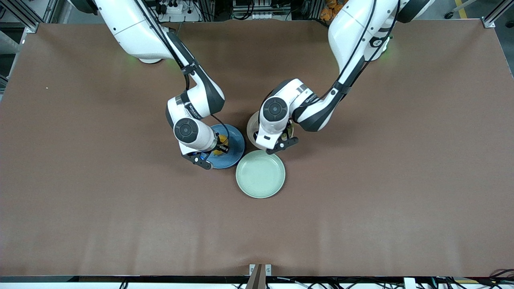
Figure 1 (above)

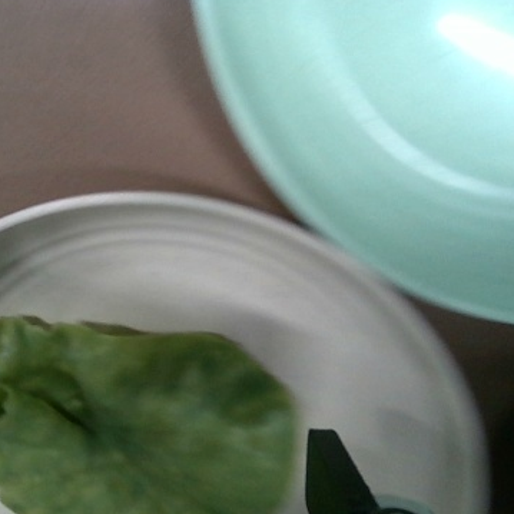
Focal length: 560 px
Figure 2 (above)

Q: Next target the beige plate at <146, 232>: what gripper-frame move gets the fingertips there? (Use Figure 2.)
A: Right: 1 mm, up: 66 mm, forward: 7 mm
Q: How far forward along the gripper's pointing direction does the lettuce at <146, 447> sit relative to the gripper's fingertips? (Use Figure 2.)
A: About 13 mm
